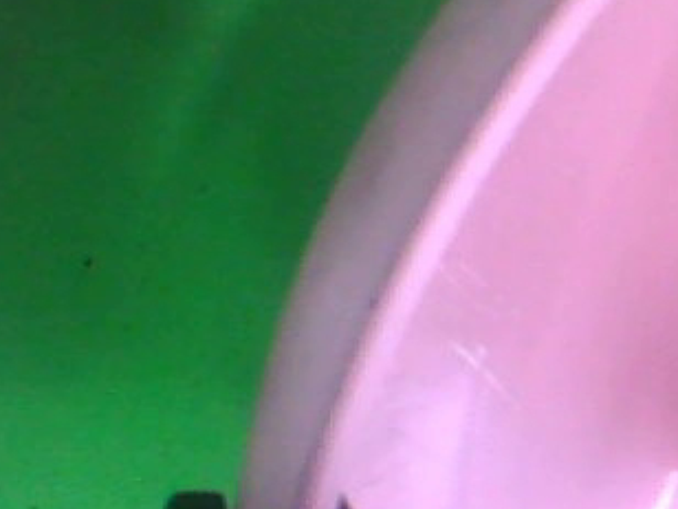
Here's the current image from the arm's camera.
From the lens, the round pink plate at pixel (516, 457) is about 13.3 centimetres away.
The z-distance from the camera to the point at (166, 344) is 18.7 centimetres.
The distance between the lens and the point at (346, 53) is 19.2 centimetres.
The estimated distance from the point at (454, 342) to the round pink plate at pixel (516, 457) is 2.1 centimetres.
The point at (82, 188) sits 17.3 centimetres from the camera.
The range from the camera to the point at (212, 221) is 18.6 centimetres.
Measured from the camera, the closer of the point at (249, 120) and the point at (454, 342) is the point at (454, 342).
